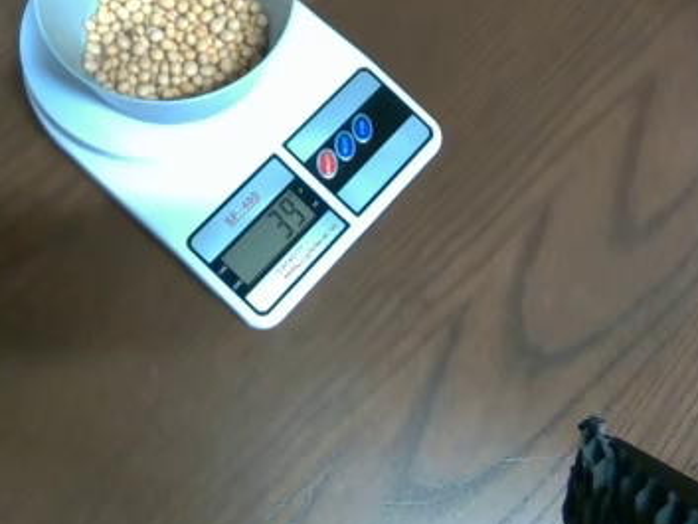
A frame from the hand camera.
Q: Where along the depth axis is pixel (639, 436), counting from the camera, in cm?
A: ~35.5 centimeters
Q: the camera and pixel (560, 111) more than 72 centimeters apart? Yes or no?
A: no
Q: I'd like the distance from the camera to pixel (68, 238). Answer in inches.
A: ~12.9 inches
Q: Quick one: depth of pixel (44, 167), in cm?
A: ~33.6 centimeters
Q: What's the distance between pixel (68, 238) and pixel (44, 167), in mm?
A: ~44 millimeters
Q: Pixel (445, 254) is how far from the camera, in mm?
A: ~362 millimeters
